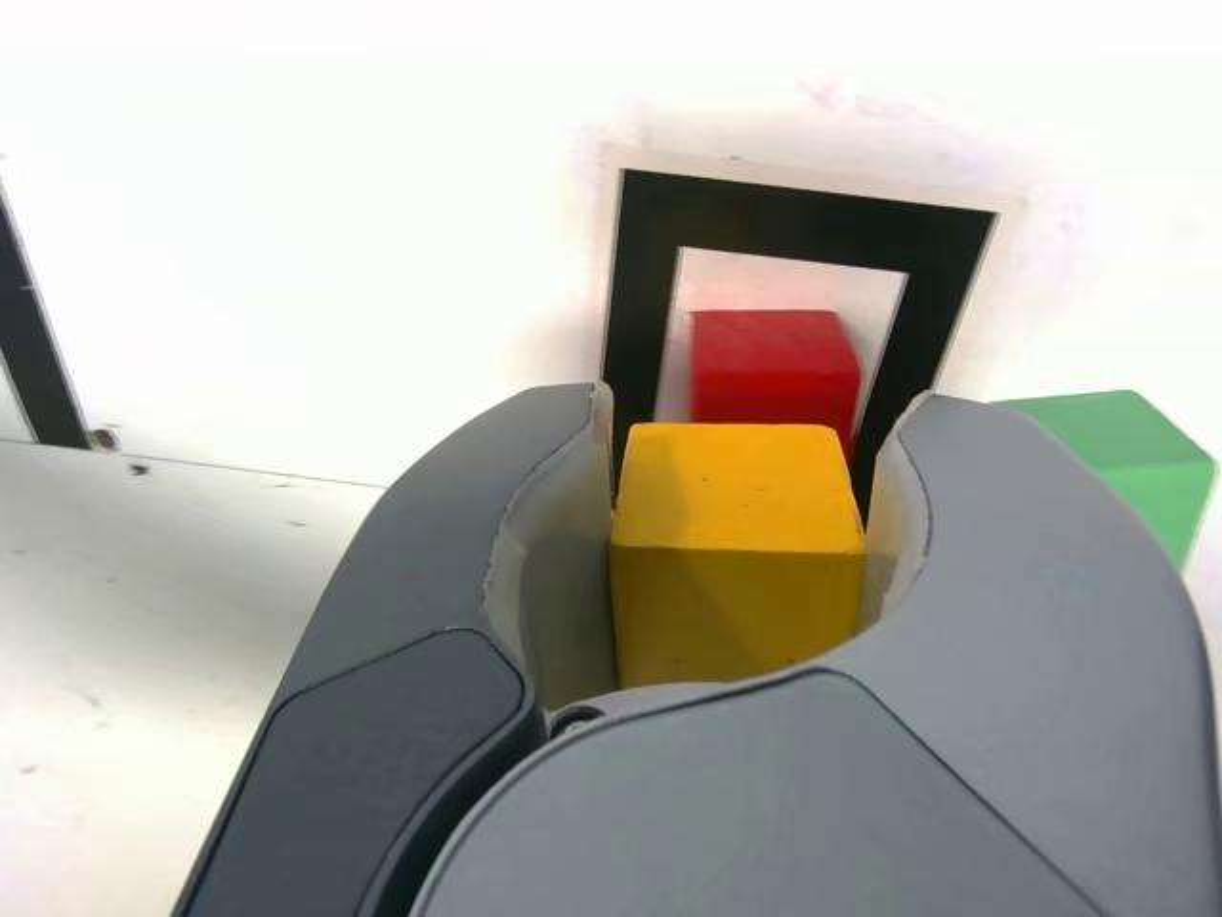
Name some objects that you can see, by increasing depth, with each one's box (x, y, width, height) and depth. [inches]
red cube: [691, 309, 170, 149]; 7.1 in
green cube: [1001, 392, 213, 177]; 7.2 in

